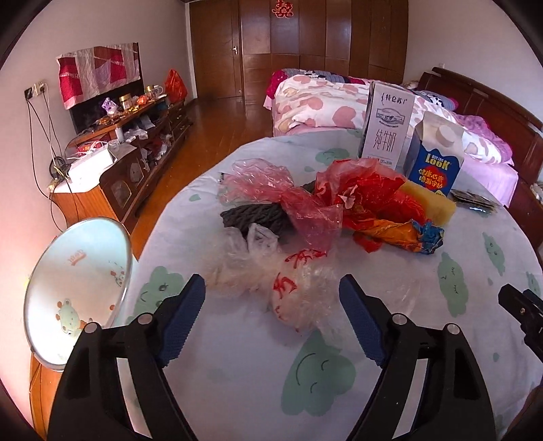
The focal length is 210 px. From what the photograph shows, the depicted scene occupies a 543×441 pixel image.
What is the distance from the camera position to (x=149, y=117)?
1317 millimetres

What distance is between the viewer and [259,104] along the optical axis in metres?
2.867

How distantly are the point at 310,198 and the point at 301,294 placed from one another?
7.4 cm

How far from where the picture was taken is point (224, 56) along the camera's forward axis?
270.0 centimetres

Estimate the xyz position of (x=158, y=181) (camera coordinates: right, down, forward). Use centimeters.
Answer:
(-81.9, -30.2, 134.1)

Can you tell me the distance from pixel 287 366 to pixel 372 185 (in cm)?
14.1

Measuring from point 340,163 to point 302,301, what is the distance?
0.107 metres

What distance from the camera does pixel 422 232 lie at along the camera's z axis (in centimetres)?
15.6

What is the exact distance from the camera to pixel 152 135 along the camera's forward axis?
1.201 meters

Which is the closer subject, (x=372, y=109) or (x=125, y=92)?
(x=372, y=109)

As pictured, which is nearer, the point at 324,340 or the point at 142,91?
the point at 324,340

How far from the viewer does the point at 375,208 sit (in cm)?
17.2

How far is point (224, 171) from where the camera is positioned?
0.844 ft

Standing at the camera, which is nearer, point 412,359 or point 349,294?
point 412,359

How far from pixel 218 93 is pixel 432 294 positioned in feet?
13.354

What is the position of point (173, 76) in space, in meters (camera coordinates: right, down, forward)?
(-0.886, -1.324, 1.400)

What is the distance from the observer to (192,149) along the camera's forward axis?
1.696 meters

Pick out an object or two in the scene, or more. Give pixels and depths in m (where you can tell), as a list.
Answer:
- round shiny-rimmed container (77, 282)
- orange-and-blue wrapper (407, 233): 0.167 m
- red plastic bag (366, 189): 0.146 m
